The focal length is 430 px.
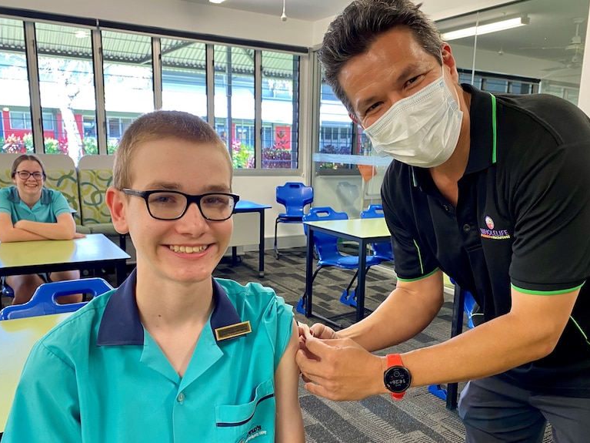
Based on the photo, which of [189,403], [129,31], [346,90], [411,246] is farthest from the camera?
[129,31]

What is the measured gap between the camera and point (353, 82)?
1.04 m

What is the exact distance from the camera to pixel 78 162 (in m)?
5.53

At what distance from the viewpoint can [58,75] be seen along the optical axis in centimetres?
545

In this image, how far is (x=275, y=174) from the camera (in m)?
6.72

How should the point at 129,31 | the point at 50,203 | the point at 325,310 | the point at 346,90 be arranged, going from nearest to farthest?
the point at 346,90, the point at 50,203, the point at 325,310, the point at 129,31

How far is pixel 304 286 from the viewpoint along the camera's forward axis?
15.4ft

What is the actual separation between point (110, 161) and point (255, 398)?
5.18m

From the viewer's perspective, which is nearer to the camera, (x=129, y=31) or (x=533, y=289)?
(x=533, y=289)

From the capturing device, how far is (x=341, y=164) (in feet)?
21.6

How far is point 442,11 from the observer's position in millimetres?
4614

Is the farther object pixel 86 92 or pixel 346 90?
pixel 86 92

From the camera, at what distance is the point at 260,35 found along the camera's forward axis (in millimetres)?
6288

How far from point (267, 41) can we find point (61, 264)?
16.4 feet

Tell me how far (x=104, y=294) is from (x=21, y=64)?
5.56 meters

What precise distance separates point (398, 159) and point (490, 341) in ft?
1.72

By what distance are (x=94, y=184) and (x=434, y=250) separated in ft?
16.4

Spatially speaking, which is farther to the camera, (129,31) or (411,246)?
(129,31)

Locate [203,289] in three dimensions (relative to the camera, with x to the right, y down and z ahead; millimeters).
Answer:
(-213, 158, 1015)

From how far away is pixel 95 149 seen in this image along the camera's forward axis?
5.80 metres

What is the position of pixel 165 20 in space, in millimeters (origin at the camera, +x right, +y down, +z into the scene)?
(-1703, -2631, 5703)

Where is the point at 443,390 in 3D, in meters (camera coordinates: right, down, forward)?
(0.88, 1.01, 2.58)

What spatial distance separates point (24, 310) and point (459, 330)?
2.22 m
